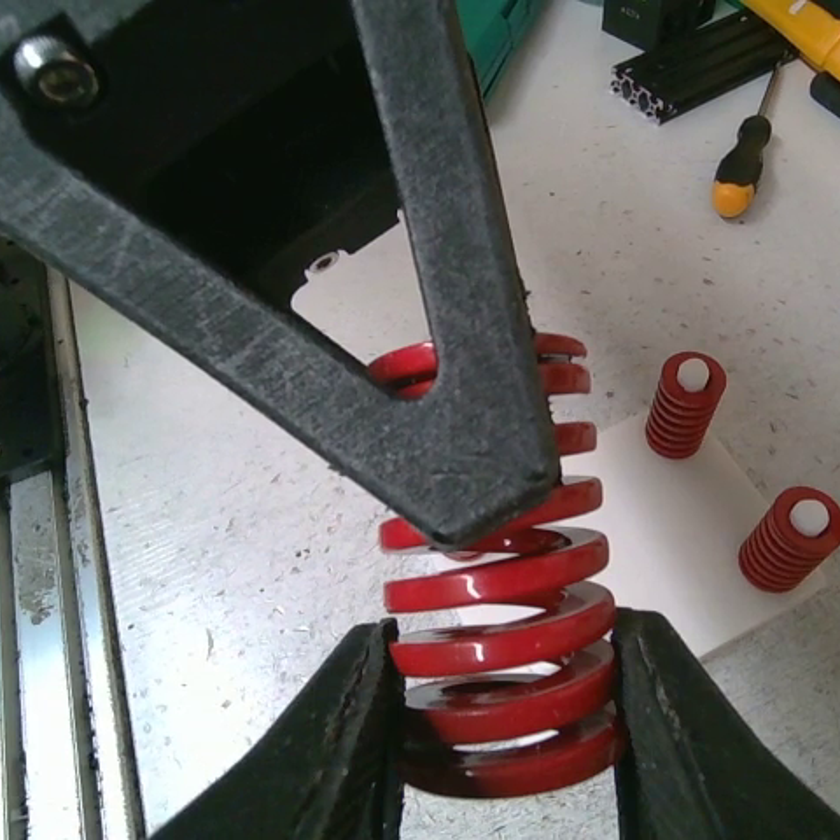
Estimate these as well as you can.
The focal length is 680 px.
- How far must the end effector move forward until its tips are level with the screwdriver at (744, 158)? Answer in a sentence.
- Measured along the approach axis, the fingertips are short of the screwdriver at (744, 158) by 0.412 m.
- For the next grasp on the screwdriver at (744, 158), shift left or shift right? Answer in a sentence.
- In the photo, the screwdriver at (744, 158) is found to the right of the gripper.
